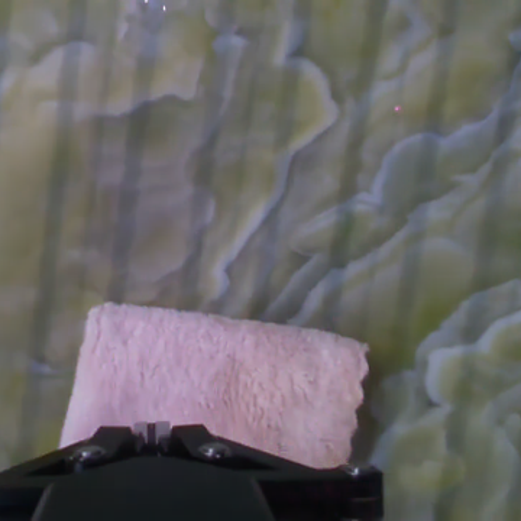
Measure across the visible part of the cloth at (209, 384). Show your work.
Physical span ≈ 13.5 cm
Edge pixels: (75, 374), (362, 397)
Span in pixels = √((362 − 75)² + (397 − 374)²) = 288 px
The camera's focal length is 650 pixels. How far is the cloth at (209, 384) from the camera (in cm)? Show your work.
Distance from the camera = focal length × physical span / span in pixels = 650 × 13.5 / 288 = 30.5 cm
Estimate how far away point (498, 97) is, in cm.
35.5
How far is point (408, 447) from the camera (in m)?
0.368
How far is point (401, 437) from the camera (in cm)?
36.8
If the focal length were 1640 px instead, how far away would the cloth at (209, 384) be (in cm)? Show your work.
Distance from the camera = focal length × physical span / span in pixels = 1640 × 13.5 / 288 = 76.9 cm
